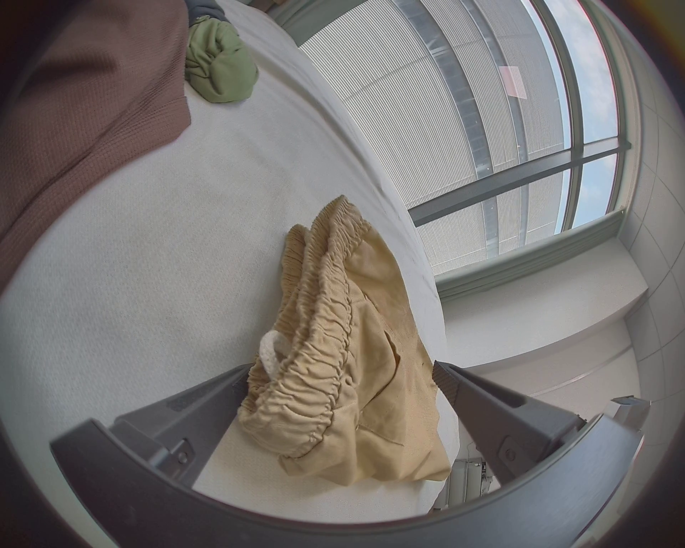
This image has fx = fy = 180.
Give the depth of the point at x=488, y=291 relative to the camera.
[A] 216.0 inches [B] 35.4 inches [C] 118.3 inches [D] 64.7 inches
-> [D] 64.7 inches
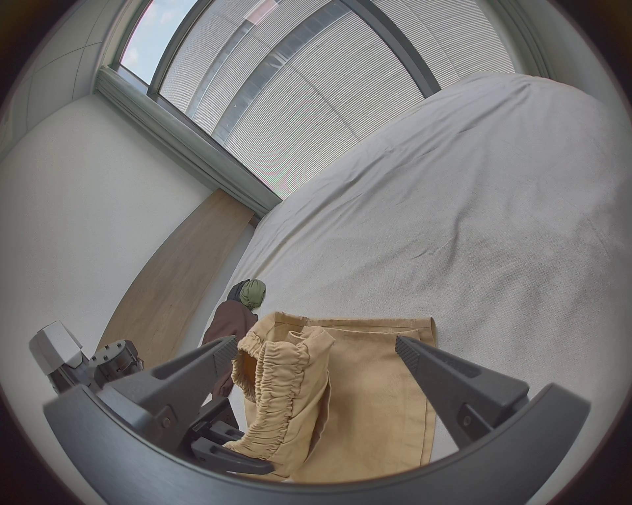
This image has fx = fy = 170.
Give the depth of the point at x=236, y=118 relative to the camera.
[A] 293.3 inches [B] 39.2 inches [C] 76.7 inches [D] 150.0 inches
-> [B] 39.2 inches
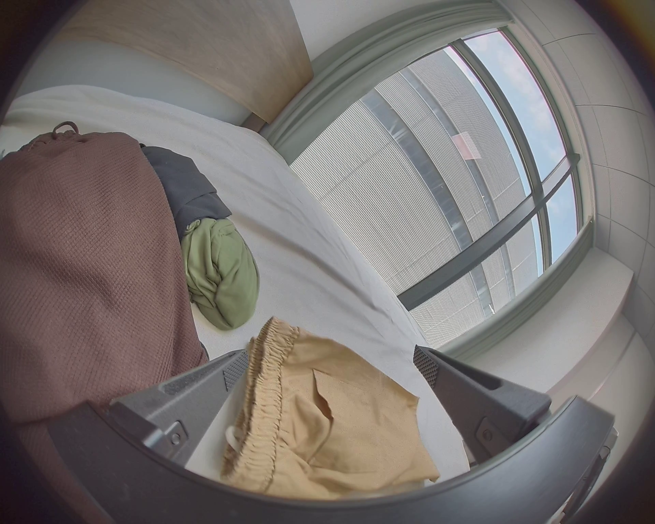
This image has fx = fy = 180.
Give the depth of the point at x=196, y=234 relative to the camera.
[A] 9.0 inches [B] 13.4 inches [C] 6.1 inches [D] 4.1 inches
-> [C] 6.1 inches
